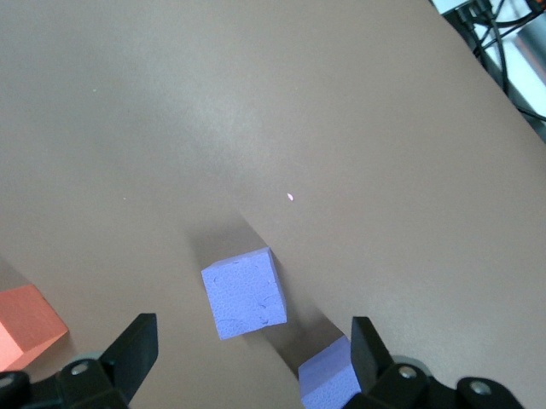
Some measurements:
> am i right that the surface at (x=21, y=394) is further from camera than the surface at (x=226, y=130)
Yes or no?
No.
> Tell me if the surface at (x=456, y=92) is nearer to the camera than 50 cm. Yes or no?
Yes.
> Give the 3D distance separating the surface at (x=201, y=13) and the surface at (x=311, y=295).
31.5 cm.
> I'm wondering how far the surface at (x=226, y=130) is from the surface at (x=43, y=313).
26.0 cm.
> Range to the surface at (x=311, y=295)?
33.6 cm.
